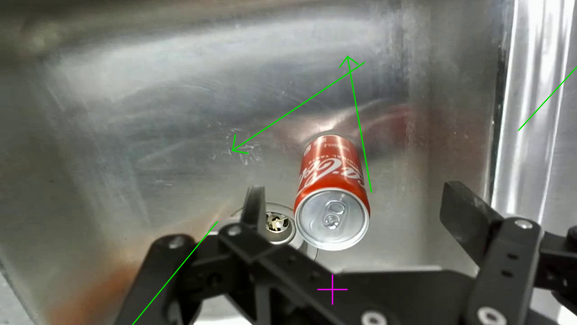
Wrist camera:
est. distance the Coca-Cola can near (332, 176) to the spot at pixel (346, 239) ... 0.047 m
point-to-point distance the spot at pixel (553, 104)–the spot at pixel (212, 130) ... 0.260 m
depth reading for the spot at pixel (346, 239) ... 0.239 m
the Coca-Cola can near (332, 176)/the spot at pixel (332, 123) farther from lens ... the spot at pixel (332, 123)
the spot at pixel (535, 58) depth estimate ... 0.173 m
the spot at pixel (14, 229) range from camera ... 0.264 m
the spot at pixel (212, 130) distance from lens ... 0.321 m
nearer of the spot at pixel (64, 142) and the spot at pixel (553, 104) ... the spot at pixel (553, 104)
